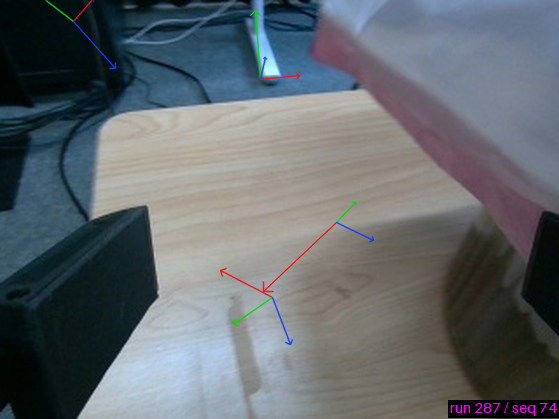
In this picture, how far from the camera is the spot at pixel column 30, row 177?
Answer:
111.4 cm.
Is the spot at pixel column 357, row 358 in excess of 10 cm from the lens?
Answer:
Yes.
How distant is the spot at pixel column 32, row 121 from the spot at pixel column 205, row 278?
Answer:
124.2 cm.
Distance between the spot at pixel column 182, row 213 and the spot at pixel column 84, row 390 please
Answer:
20.0 cm.
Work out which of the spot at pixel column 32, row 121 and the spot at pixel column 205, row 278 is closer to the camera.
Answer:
The spot at pixel column 205, row 278.
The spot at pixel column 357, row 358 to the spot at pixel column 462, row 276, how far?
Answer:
7.6 cm.
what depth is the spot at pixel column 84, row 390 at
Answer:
6.4 cm.
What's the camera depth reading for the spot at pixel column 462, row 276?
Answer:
21.0 cm.
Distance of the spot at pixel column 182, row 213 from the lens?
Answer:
26.0 cm.
